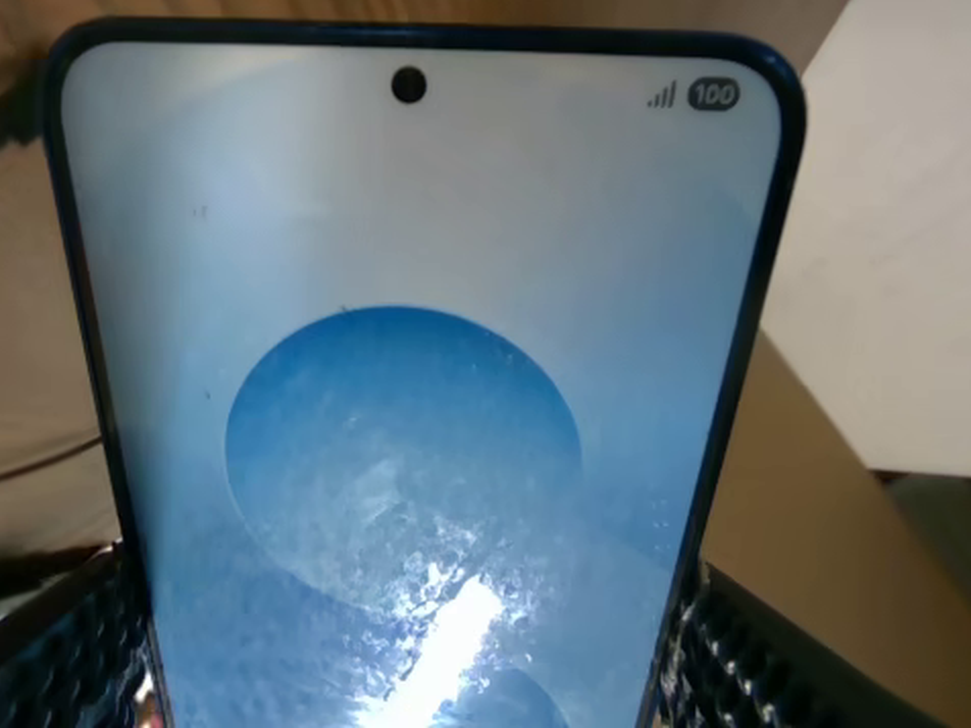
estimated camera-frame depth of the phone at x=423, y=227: 7 cm
